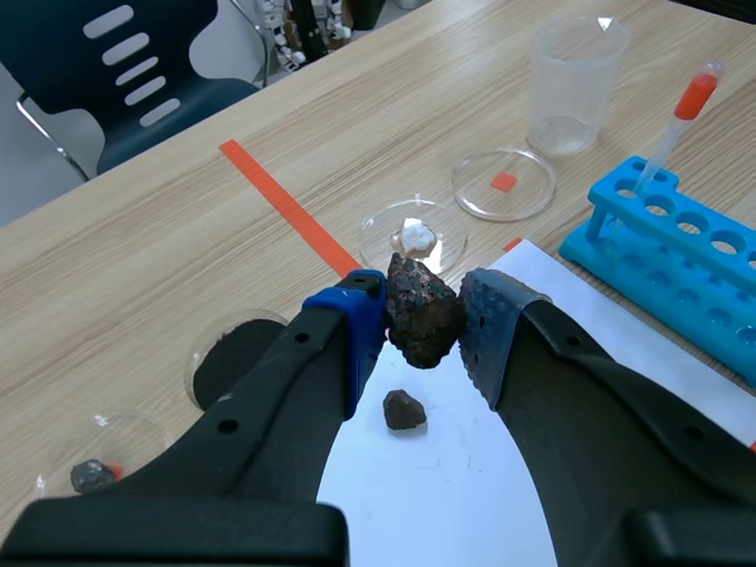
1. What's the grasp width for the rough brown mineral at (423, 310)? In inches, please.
approximately 1 inch
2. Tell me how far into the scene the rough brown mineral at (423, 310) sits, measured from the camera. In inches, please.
approximately 5 inches
